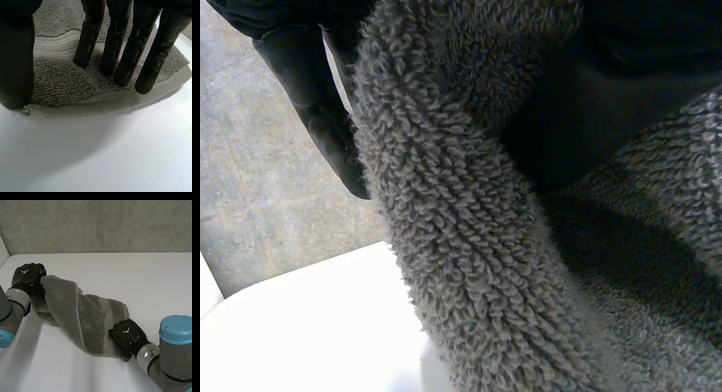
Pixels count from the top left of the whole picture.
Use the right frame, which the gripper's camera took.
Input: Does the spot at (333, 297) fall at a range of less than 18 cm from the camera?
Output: No
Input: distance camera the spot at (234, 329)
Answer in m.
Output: Roughly 0.405 m
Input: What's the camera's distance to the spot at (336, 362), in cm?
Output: Roughly 27.3 cm
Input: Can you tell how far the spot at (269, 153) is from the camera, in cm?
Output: Roughly 54.9 cm
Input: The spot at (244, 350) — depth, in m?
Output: Roughly 0.344 m
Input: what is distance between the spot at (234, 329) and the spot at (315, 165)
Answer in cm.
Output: Roughly 28.0 cm
